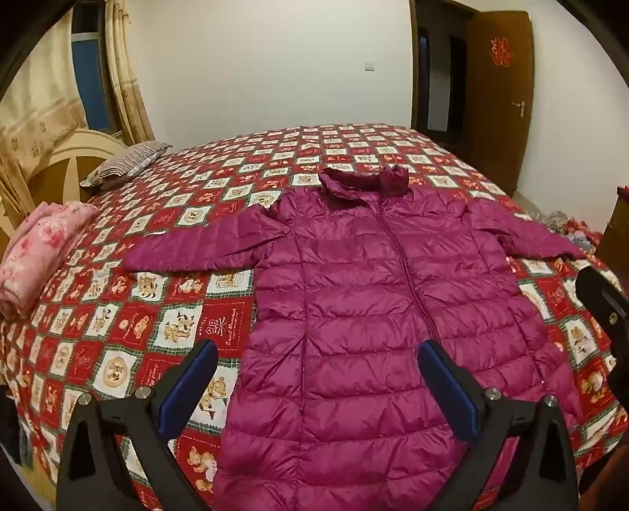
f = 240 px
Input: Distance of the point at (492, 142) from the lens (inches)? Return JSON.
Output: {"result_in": 66.6}
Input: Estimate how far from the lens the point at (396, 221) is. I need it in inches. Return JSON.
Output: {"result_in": 17.0}
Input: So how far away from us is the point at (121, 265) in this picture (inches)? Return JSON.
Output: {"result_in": 15.6}
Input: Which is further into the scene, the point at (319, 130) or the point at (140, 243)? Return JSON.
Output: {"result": "point at (319, 130)"}
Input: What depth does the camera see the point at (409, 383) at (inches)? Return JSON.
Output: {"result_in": 8.7}
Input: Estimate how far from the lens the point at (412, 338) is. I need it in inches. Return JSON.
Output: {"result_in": 10.3}
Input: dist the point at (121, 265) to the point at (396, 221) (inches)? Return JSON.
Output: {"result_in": 22.6}
